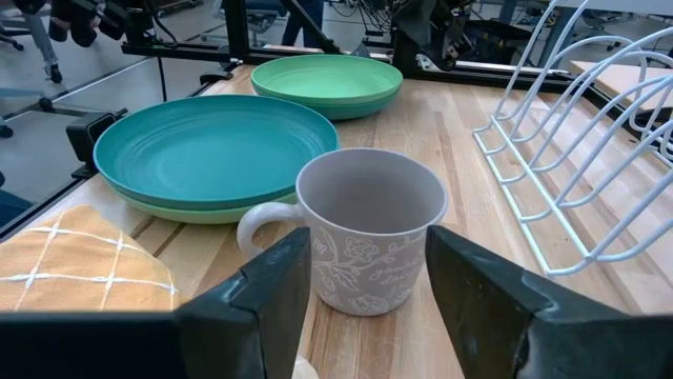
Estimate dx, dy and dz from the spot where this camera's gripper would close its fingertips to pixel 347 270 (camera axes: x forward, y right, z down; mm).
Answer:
(113, -3, 34)

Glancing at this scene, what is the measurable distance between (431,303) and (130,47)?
91.5 centimetres

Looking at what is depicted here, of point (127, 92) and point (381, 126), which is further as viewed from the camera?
point (127, 92)

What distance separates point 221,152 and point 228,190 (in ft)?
0.28

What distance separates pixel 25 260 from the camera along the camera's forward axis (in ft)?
0.61

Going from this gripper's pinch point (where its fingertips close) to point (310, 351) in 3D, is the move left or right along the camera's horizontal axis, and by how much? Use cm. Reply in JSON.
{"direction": "left", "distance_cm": 2.8}

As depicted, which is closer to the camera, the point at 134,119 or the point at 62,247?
the point at 62,247

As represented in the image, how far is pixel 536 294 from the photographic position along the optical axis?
6.3cm

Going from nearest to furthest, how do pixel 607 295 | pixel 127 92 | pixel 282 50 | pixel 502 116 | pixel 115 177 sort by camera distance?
pixel 607 295 < pixel 115 177 < pixel 502 116 < pixel 282 50 < pixel 127 92

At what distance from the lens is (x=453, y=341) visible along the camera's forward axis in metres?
0.09

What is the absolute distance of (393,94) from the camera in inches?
21.86

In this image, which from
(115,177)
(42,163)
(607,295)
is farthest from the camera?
(42,163)

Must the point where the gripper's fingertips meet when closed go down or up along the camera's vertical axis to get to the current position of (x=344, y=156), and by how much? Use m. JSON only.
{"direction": "up", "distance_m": 0.045}

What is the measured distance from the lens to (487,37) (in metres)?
2.99

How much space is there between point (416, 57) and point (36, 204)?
69.1 cm

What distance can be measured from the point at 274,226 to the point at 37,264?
183 mm

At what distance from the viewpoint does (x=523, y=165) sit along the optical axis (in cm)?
45.0

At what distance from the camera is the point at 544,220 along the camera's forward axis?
36.5cm

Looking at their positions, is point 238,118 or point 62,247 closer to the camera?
point 62,247

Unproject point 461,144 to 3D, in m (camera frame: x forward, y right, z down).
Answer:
(0.499, 0.184, -0.065)

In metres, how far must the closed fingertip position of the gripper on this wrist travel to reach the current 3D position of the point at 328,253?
0.12

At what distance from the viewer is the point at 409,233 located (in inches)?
8.15

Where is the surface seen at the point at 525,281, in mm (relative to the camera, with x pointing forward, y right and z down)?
(68, 38, 19)

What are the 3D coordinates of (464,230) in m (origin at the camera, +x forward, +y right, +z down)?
(0.346, 0.131, 0.042)

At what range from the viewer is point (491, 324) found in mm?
70

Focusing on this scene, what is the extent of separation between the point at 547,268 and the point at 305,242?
296 mm

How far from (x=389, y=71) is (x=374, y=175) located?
391 mm
